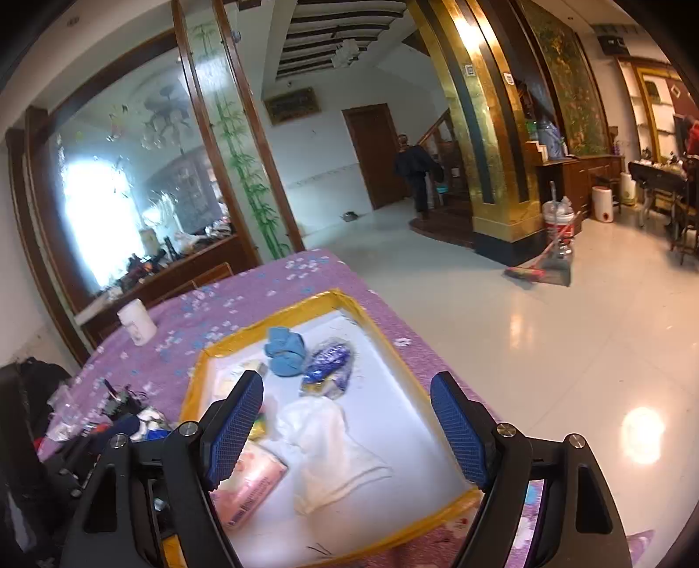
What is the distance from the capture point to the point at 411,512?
12.6 cm

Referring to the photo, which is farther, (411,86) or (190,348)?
(411,86)

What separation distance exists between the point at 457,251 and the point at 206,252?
2.059 metres

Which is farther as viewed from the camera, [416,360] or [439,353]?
[439,353]

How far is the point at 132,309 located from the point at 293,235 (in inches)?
38.95

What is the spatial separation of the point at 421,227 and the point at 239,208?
2.341m

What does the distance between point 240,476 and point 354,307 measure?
8.95 inches

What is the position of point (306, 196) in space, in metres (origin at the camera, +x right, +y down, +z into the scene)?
(-0.738, -1.540, 4.524)

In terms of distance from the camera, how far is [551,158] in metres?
1.610

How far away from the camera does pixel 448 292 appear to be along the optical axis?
1.811 m

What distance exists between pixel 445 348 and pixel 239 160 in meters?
1.496

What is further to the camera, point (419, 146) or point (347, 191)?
point (347, 191)

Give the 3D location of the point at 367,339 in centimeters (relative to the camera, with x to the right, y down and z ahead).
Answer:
(2.2, 6.6, 31.6)

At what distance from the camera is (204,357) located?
340 mm

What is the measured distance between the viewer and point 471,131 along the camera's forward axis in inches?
64.30

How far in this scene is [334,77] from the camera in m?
3.922

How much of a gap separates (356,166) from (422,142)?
2.051 meters

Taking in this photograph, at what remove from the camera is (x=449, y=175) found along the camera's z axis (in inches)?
126.45

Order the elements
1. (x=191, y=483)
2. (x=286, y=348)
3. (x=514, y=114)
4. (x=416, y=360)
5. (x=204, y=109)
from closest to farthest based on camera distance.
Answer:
1. (x=191, y=483)
2. (x=416, y=360)
3. (x=286, y=348)
4. (x=204, y=109)
5. (x=514, y=114)

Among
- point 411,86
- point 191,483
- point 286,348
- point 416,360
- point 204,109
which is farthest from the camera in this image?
point 411,86

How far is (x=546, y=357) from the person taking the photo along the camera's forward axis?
1.013m

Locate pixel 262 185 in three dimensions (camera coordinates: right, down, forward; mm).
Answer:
(-475, -547, 1361)

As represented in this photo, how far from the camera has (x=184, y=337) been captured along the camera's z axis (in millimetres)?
525
